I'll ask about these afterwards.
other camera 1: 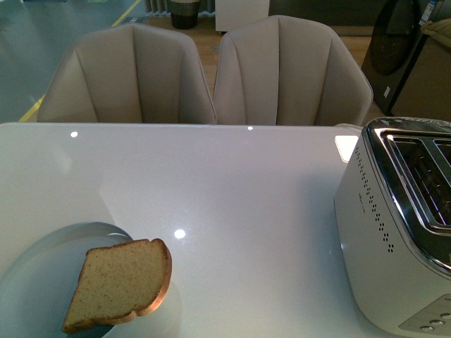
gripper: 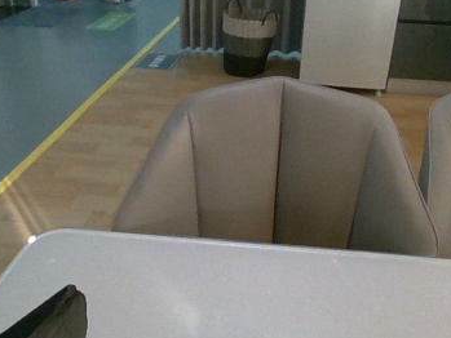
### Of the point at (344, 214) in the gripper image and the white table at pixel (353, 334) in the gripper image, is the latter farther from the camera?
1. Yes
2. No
2

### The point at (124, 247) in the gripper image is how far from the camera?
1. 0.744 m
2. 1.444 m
1

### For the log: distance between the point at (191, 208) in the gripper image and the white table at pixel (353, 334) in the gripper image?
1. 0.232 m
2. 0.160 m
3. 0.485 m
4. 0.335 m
4

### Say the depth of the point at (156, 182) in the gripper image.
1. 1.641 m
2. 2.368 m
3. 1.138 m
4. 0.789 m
4

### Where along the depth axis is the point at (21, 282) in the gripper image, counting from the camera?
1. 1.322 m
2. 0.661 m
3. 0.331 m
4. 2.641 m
2

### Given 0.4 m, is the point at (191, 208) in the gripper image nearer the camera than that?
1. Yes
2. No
2

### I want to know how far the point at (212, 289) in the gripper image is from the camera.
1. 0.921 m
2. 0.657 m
2

